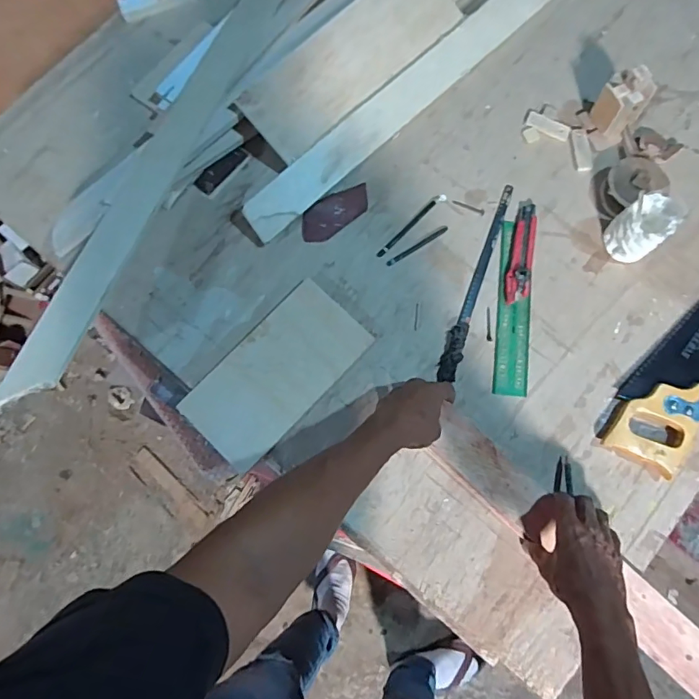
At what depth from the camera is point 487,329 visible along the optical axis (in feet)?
2.23

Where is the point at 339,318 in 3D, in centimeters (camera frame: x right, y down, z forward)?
(-1.4, -4.3, 67.9)

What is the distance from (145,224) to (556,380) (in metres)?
0.57

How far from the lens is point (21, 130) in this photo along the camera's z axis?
769 millimetres

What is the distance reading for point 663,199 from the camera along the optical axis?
633 millimetres

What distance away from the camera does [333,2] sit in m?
0.76

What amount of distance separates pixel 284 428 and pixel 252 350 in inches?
4.57

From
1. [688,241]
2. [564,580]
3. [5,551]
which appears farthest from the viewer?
[5,551]

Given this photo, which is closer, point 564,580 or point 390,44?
point 564,580

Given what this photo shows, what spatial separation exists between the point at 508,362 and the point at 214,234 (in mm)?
459

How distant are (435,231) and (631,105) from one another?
1.036ft

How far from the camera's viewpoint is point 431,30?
29.11 inches

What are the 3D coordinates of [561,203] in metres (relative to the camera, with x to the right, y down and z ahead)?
(0.316, -0.218, 0.719)

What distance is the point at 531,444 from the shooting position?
644mm

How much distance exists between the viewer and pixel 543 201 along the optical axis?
723 millimetres

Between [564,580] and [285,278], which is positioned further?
[285,278]

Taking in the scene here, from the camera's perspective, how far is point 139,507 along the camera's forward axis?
137.3 centimetres

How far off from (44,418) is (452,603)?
1306 millimetres

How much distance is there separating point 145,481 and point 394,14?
1.26 meters

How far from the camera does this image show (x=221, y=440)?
0.66m

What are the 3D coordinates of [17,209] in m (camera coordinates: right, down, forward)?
(-0.478, -0.202, 0.725)

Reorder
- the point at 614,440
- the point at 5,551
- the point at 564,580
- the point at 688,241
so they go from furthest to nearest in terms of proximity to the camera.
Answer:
the point at 5,551 > the point at 688,241 > the point at 614,440 > the point at 564,580

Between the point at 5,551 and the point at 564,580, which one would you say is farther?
the point at 5,551
